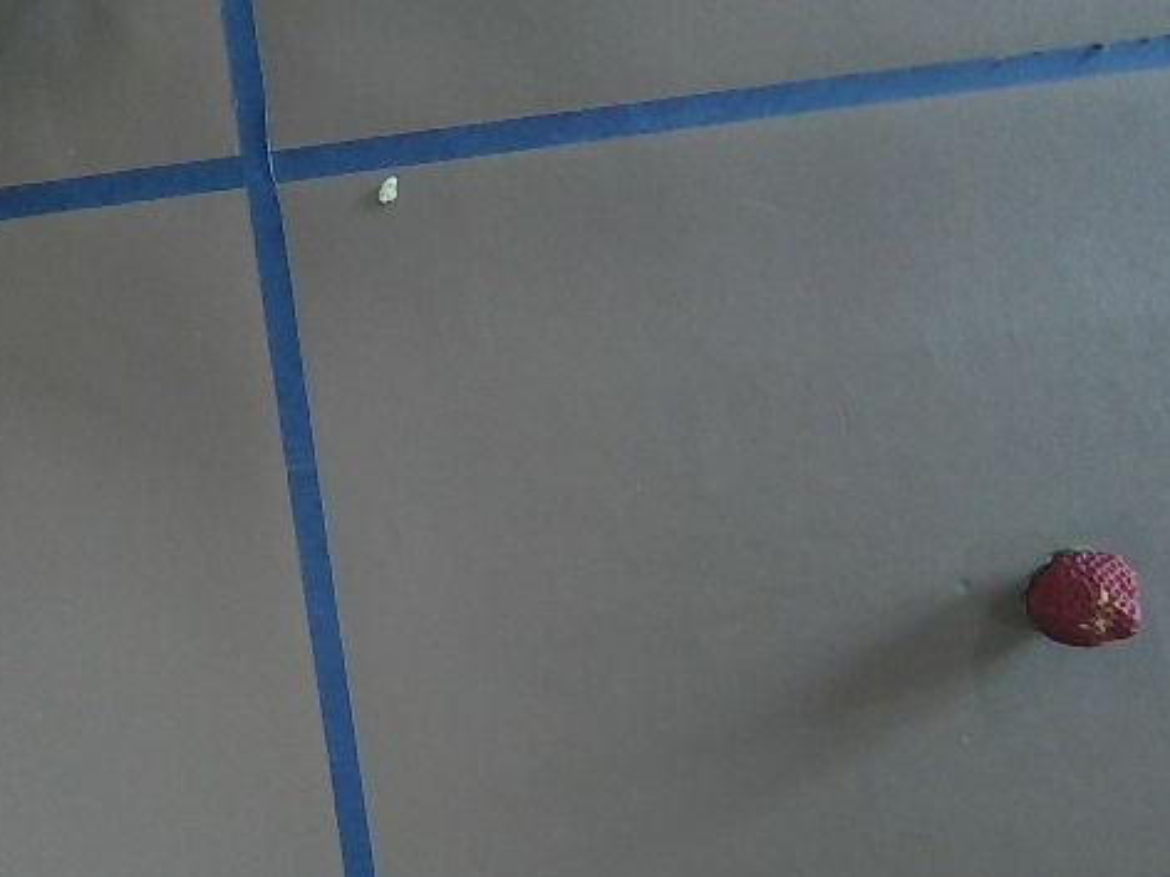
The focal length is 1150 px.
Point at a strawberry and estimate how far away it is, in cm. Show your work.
Position in the image: (1079, 600)
Edges: (1083, 551), (1083, 645)
Size in the image = 645 - 551 = 94 px
Physical size ≈ 2.9 cm
Distance = focal length × physical size / size in the image = 1150 × 2.9 / 94 = 35.5 cm
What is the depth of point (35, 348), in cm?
36.2
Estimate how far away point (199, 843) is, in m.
0.375
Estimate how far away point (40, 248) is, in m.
0.359
